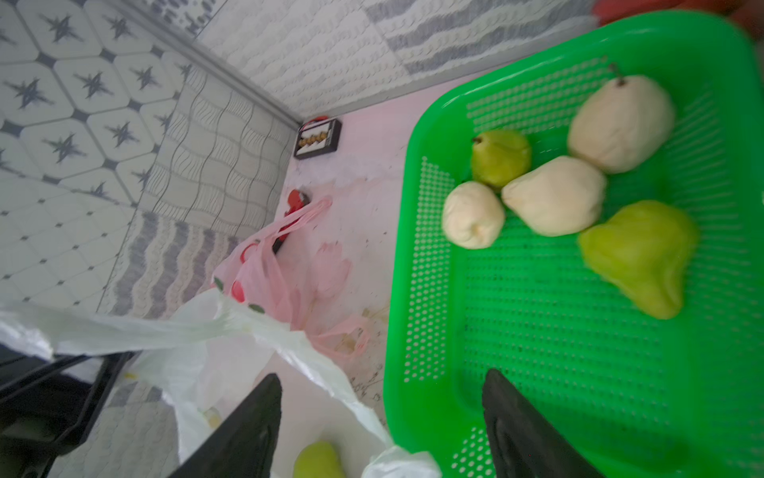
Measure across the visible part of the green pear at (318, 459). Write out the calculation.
Real span ≈ 6.2 cm
Endpoints: (297, 459), (340, 459)
Span in the image = 340 - 297 = 43 px
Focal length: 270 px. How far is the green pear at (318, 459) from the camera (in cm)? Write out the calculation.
Distance from the camera = focal length · real span / span in the image = 270 · 6.2 / 43 = 38.9 cm
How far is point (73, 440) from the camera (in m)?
0.160
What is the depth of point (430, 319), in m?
0.314
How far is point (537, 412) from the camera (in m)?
0.073
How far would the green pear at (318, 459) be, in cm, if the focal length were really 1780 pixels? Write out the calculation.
Distance from the camera = focal length · real span / span in the image = 1780 · 6.2 / 43 = 256.7 cm
